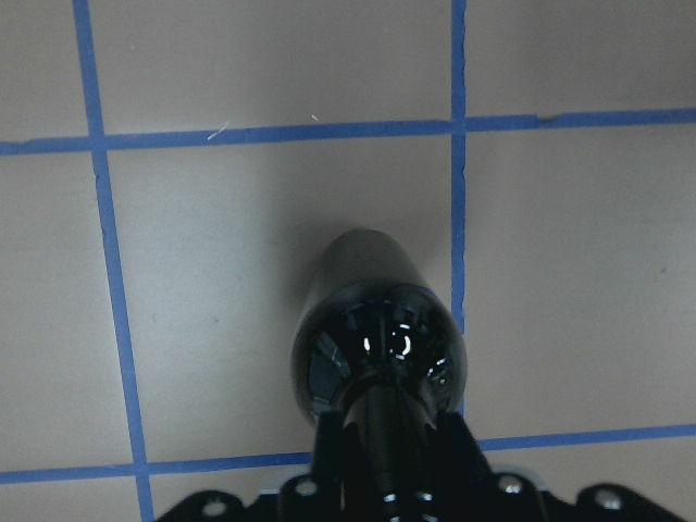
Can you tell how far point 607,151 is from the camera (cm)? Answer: Maybe 34.9 cm.
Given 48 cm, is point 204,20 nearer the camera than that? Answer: yes
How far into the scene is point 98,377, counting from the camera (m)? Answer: Maybe 0.364 m.
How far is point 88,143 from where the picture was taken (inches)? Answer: Point 88,143 sits about 13.1 in away.
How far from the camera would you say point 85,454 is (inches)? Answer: Maybe 14.8 in.
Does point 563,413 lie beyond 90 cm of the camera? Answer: no
